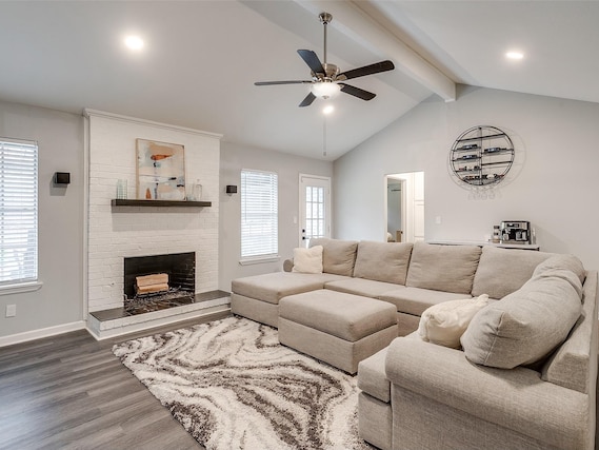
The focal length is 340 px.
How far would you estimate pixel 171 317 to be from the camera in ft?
13.6

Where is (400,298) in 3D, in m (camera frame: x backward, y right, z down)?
(-3.33, 0.99, 0.72)

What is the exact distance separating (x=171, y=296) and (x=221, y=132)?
2.46 meters

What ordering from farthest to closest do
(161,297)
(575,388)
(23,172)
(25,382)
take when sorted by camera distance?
(161,297) → (23,172) → (25,382) → (575,388)

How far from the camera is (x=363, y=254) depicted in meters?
4.37

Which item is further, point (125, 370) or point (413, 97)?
point (413, 97)

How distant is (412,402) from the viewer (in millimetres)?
1617

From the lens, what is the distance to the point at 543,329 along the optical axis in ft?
4.32

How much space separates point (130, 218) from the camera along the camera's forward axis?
4.36 m

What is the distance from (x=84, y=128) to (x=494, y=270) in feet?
15.4

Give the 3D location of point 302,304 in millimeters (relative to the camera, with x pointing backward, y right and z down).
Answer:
(-3141, 33, 724)

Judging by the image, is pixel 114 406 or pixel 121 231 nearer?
pixel 114 406

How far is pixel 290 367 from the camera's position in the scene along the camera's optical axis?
285 cm

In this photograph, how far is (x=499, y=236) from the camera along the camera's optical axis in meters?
4.89

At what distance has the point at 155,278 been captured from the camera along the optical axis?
4.54 metres

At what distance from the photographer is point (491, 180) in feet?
16.6

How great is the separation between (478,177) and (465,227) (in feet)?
2.58

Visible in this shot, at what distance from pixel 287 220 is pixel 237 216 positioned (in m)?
1.10

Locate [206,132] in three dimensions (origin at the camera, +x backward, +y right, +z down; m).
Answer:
(-5.05, -1.34, -1.35)

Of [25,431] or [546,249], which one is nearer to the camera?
[25,431]

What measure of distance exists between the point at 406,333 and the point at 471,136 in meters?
3.52

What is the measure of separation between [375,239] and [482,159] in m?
2.31

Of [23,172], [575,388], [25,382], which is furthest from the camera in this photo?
[23,172]
